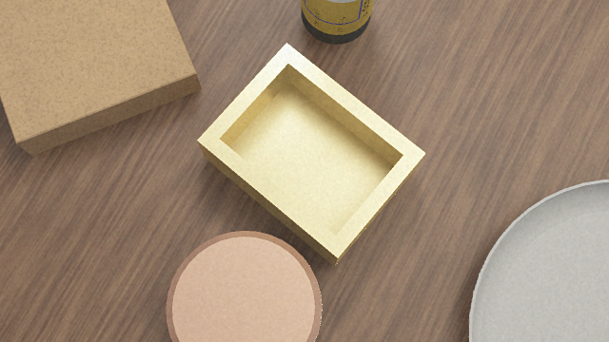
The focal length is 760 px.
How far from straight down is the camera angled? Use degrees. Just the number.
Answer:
14
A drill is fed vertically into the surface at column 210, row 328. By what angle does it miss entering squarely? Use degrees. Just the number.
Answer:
0
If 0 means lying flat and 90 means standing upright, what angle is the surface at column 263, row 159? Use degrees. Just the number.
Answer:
0
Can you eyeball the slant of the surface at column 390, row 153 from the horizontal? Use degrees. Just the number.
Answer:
90
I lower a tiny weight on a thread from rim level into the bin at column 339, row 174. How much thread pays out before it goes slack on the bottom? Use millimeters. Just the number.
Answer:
31
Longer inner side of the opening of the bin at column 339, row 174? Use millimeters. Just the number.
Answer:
85
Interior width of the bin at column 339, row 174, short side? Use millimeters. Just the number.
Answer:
60
